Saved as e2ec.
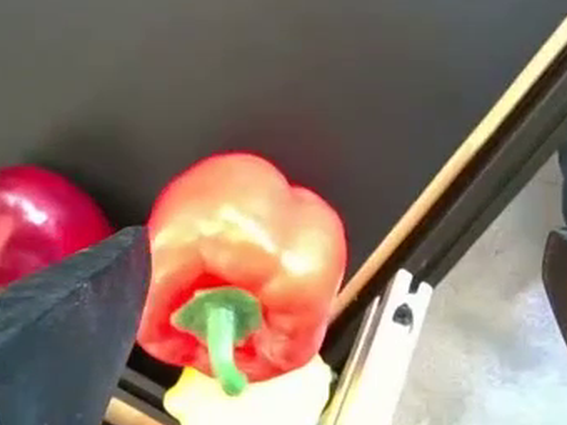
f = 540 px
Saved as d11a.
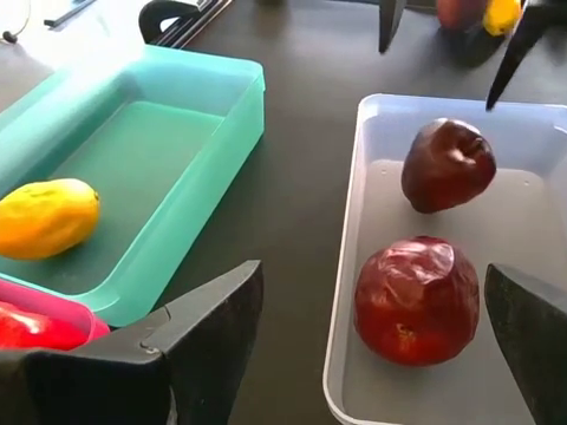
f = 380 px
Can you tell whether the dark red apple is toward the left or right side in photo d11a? right
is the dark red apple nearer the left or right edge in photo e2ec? left
